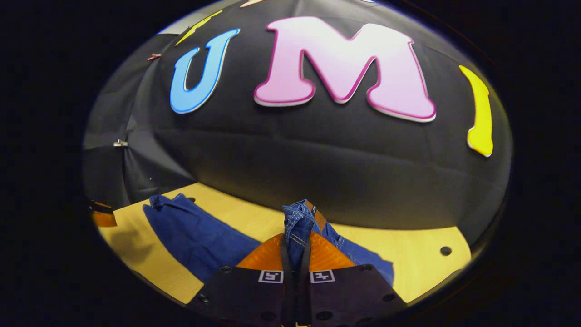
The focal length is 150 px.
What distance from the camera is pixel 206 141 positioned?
0.410 m

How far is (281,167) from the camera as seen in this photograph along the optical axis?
355 mm

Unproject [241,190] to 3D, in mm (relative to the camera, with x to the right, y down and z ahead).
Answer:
(-170, 91, 471)

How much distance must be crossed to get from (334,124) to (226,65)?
0.323m

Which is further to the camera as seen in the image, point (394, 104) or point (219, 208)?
point (219, 208)

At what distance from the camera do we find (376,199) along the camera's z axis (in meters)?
0.301

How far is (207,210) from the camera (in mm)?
426

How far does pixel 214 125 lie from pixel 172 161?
487mm

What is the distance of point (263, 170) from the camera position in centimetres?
38.2

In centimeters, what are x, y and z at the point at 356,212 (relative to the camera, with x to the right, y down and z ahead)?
(17.2, 13.6, 34.1)

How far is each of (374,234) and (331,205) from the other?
17.1 centimetres

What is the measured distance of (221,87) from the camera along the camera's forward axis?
11.65 inches

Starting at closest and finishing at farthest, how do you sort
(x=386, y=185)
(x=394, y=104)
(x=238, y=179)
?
(x=394, y=104) → (x=386, y=185) → (x=238, y=179)

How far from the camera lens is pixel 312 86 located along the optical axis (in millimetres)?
237

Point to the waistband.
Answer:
(299, 218)

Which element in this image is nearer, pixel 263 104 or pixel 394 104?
pixel 394 104

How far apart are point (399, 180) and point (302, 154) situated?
0.233 metres

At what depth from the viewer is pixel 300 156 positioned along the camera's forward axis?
1.051 feet
